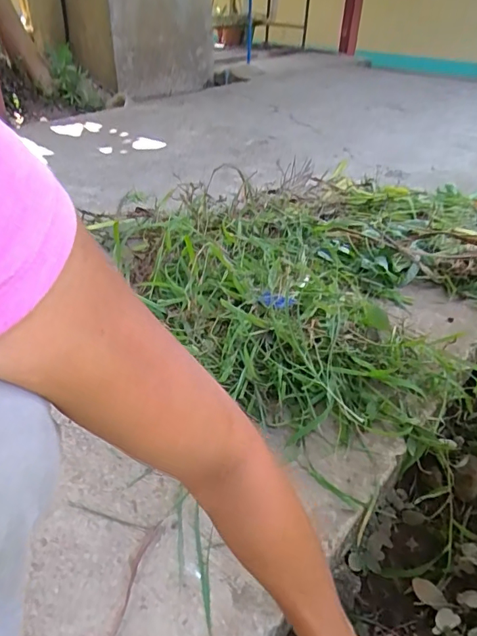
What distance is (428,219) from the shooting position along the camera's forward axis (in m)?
1.119

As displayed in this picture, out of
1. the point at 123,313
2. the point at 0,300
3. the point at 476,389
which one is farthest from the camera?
the point at 476,389

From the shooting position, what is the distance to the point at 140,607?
469 millimetres

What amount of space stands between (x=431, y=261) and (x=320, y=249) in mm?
229

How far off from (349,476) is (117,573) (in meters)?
0.304

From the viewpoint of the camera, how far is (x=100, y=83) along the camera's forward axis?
2448mm

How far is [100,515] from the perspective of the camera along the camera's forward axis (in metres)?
0.552

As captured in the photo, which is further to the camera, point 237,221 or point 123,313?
point 237,221

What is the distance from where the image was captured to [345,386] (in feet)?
2.241

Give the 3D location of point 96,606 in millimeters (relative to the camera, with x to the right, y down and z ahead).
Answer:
(-146, 296, 468)

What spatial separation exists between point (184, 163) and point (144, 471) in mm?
1262

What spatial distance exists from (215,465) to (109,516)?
329 millimetres

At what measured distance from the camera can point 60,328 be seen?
0.193 m

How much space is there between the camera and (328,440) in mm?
646

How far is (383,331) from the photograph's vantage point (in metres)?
0.745

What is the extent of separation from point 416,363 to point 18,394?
0.685 m

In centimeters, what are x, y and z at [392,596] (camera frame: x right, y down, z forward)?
(20.6, 37.3, 60.8)

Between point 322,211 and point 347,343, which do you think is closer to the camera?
point 347,343

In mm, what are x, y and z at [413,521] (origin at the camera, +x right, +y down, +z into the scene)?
(263, 306, 684)

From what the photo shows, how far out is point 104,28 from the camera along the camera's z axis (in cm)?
239.0

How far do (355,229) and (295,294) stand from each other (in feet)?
1.198

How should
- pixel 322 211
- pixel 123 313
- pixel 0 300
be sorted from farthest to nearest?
1. pixel 322 211
2. pixel 123 313
3. pixel 0 300

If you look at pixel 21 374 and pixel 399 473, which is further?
pixel 399 473
